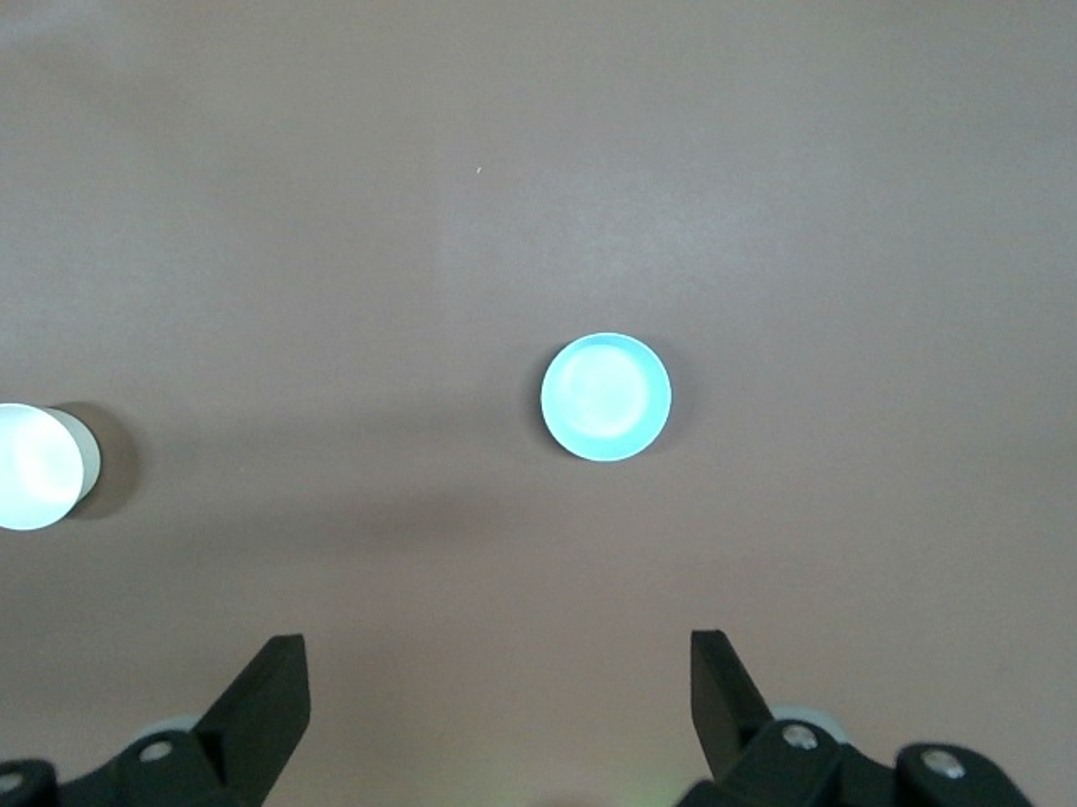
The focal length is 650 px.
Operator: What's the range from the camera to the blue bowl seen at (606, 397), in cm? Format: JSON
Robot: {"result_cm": 64.0}
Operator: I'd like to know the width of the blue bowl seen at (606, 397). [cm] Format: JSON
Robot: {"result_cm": 12.5}
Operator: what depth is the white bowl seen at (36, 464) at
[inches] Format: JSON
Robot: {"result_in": 24.0}
